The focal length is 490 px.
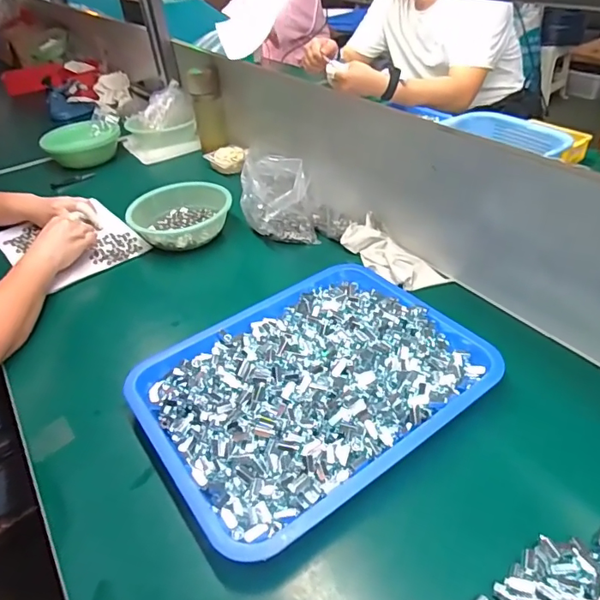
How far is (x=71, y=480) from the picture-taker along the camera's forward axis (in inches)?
20.85

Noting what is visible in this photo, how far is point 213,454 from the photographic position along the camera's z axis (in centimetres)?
50.6

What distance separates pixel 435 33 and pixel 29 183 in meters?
1.18

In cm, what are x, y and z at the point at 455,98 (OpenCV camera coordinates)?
(39.6, -51.4, 124.8)

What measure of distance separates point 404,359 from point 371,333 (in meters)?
0.05

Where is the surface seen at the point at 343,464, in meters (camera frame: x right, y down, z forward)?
(0.043, 0.165, 0.492)

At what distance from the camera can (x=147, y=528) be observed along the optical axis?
48.4 centimetres

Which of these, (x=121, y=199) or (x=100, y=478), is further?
(x=121, y=199)

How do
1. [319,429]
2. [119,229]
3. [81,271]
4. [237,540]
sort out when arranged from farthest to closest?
[119,229] > [81,271] > [319,429] > [237,540]

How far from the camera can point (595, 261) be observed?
1.902 feet

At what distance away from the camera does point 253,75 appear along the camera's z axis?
1076 millimetres

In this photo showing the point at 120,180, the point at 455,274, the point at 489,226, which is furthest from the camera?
the point at 120,180

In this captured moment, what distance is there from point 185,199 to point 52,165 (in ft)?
1.66

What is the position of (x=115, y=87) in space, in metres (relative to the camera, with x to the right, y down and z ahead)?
(-0.606, -0.696, 1.608)

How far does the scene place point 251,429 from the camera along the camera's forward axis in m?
0.52

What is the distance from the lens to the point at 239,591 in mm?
435

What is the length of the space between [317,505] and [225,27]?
55.1cm

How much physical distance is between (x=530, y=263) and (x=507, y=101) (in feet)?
3.19

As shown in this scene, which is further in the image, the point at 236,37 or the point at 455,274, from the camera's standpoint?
the point at 455,274

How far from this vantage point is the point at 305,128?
0.92 m

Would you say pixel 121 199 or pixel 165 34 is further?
pixel 165 34

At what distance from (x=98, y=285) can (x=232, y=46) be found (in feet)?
1.50

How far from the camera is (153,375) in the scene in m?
0.61
